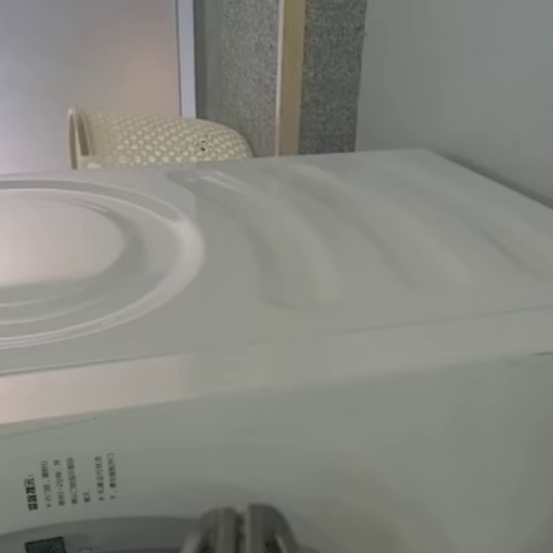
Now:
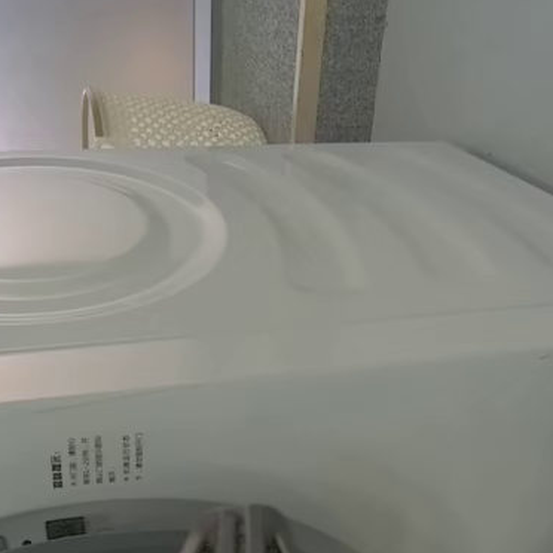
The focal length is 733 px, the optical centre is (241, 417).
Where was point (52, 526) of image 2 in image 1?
[32, 548]
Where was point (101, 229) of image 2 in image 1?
[79, 250]
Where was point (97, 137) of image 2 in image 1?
[83, 156]
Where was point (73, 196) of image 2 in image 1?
[52, 218]
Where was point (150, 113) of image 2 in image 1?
[135, 130]
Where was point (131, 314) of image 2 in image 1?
[105, 334]
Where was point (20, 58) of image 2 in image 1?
[6, 80]
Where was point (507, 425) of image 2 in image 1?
[484, 432]
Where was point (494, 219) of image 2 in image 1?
[471, 225]
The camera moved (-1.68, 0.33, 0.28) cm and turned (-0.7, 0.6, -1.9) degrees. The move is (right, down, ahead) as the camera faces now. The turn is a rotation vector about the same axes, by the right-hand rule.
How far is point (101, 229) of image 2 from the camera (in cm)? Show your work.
In image 1: (79, 250)
Lens distortion: small
Without the rotation = (79, 250) rotated by (0.7, -0.6, 1.9) degrees = (76, 235)
Shift in x = 76 - 101 = -25 px
Pixels from centre = 76 - 241 = -165 px
Depth = (focal length × move right - pixels from centre × move ahead) / shift = (733 × (-1.68) - (-165) × 0.28) / (-25) = (-1231.44 - (-46.2)) / (-25) = -1185.24 / (-25) = 47.4 cm
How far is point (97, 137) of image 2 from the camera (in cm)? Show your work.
In image 1: (83, 156)
Lens distortion: small
Without the rotation = (83, 156) rotated by (0.7, -0.6, 1.9) degrees = (83, 140)
Shift in x = 83 - 97 = -14 px
Pixels from centre = 83 - 241 = -158 px
Depth = (focal length × move right - pixels from centre × move ahead) / shift = (733 × (-1.68) - (-158) × 0.28) / (-14) = (-1231.44 - (-44.24)) / (-14) = -1187.2 / (-14) = 84.8 cm
